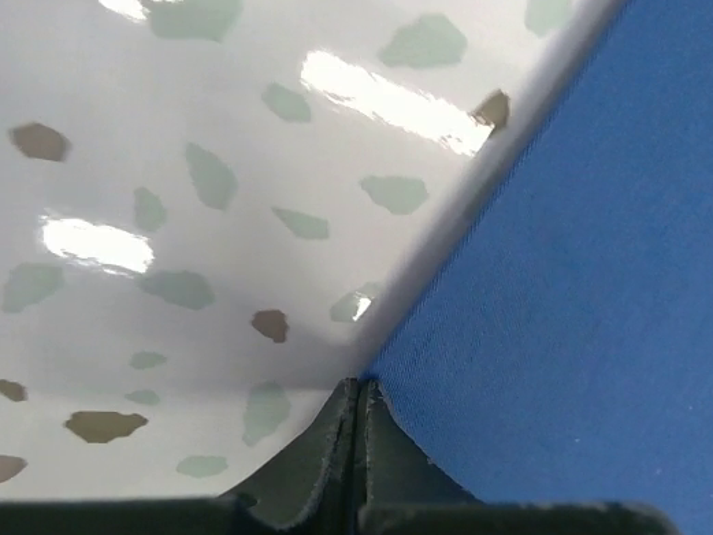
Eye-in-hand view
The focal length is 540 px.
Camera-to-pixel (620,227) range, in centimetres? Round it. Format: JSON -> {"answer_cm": 15}
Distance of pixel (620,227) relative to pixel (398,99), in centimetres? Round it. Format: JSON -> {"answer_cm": 7}
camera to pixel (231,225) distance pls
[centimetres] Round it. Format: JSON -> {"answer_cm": 13}
